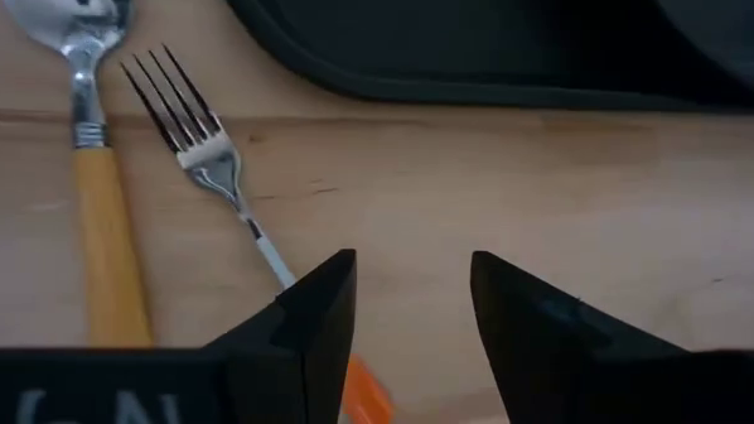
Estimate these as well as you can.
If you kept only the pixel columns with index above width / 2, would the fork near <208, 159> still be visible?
No
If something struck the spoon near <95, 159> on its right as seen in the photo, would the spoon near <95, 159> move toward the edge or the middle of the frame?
The edge
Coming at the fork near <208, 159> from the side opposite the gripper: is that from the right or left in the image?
Left
